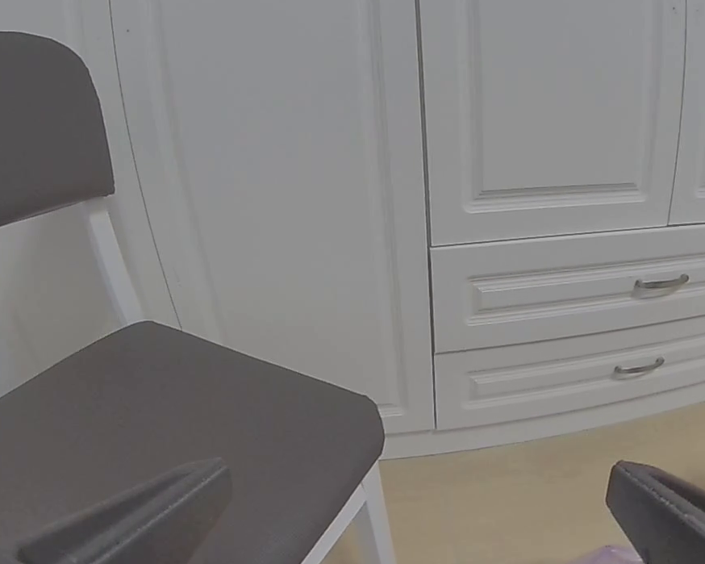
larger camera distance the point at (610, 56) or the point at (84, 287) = The point at (84, 287).
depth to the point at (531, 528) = 24 inches.
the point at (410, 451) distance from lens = 31 inches.
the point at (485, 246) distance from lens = 23 inches.
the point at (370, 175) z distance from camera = 21 inches.
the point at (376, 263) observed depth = 24 inches.
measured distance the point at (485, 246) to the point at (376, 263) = 6 inches.
